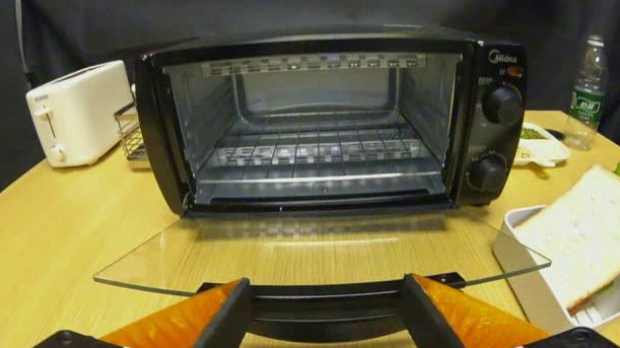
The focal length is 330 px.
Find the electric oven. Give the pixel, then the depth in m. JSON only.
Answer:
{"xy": [334, 121], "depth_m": 0.433}

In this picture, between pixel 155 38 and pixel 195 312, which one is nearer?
pixel 195 312

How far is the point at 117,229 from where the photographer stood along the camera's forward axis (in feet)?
0.972

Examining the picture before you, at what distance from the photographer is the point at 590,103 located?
1.070 feet

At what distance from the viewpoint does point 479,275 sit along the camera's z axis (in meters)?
0.215

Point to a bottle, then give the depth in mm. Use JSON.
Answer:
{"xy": [586, 90], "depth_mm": 324}

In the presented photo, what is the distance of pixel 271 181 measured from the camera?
306 mm

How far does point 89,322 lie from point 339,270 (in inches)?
8.31

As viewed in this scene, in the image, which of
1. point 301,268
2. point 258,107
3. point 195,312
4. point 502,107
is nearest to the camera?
point 195,312

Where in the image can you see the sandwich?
(598, 232)

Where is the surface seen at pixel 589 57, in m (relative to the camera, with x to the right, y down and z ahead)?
(0.392, -0.179, 0.300)

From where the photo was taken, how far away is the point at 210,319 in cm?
10.9

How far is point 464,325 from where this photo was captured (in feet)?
0.314

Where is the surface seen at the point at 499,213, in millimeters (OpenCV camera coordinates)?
(185, 47, 278)

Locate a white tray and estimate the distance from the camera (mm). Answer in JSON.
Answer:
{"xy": [532, 282], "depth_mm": 177}

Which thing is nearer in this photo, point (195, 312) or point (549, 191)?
point (195, 312)

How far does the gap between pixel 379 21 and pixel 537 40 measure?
382mm

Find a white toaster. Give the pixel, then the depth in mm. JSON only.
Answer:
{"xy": [78, 110], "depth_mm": 387}

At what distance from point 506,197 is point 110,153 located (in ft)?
1.887

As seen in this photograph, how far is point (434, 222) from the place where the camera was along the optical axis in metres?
0.280

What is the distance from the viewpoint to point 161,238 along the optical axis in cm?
28.4

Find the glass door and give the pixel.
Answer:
[314, 250]

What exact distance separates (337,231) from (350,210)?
0.025m
